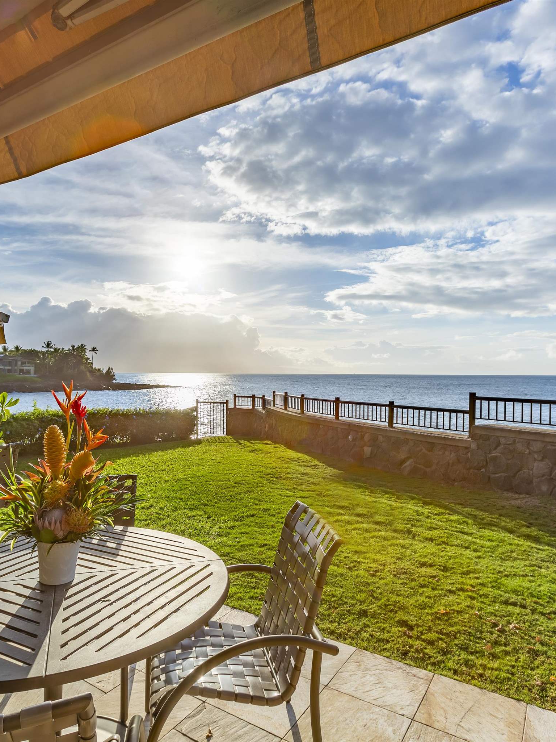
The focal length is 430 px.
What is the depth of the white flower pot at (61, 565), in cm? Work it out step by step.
Endpoints: (36, 543), (80, 543)
True size ≈ 16.3 cm
Apparent size = 80 − 36 = 44 px
Depth = focal length × true size / apparent size = 430 × 16.3 / 44 = 159.3 cm
